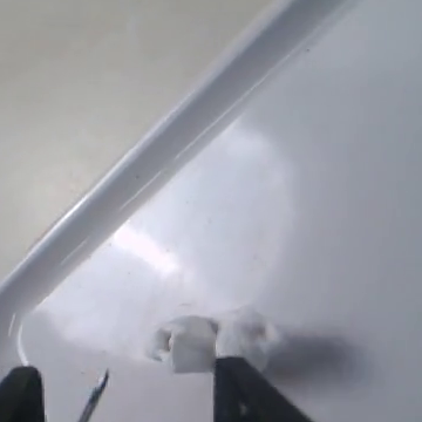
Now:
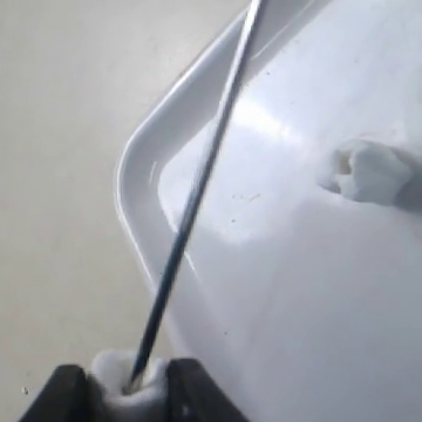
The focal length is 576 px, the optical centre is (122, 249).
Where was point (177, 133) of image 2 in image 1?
[35, 289]
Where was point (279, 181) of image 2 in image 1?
[121, 341]
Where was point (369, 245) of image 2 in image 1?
[194, 406]
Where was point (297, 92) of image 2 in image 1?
[134, 265]
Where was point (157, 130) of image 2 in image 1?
[17, 286]
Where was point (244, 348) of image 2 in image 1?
out of view
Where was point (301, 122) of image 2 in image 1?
[138, 292]
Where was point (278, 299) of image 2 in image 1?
out of view
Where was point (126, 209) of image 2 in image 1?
out of view
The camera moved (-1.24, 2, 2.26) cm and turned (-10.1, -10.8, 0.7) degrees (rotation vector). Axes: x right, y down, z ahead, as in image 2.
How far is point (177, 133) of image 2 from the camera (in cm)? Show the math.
Match in image 1: (35, 289)
Lens distortion: small
With the camera's turn undone = (35, 289) rotated by (10.1, 10.8, -0.7) degrees = (144, 187)
Shift in y = 187 − 133 = 54 px
Pixels from centre = 187 − 249 = -62 px
Depth = (focal length × move down − pixels from centre × move ahead) / shift = (576 × 2 − (-62) × 2.26) / 54 = (1152 − (-140.12)) / 54 = 1292.12 / 54 = 23.9 cm
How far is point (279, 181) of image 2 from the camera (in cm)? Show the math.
Match in image 1: (121, 341)
Lens distortion: small
With the camera's turn undone = (121, 341) rotated by (10.1, 10.8, -0.7) degrees = (231, 238)
Shift in y = 238 − 181 = 57 px
Pixels from centre = 238 − 249 = -11 px
Depth = (focal length × move down − pixels from centre × move ahead) / shift = (576 × 2 − (-11) × 2.26) / 57 = (1152 − (-24.86)) / 57 = 1176.86 / 57 = 20.6 cm
